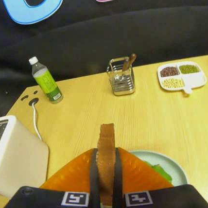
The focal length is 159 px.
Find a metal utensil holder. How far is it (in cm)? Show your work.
Location: (121, 77)
Edges: (109, 79), (133, 73)
Size in the image = sqrt((133 - 109)^2 + (79 - 73)^2) = 25 px
Real size: about 8.1 cm
Distance = focal length * real size / size in the image = 159 * 8.1 / 25 = 51.5 cm
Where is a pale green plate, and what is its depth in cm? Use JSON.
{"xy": [176, 168], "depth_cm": 24.9}
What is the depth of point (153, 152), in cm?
29.2
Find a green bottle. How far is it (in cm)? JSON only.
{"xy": [45, 81], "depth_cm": 54.2}
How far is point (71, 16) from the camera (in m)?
0.56
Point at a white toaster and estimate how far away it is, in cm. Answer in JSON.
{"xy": [7, 159], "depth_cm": 21.1}
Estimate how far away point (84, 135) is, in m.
0.42
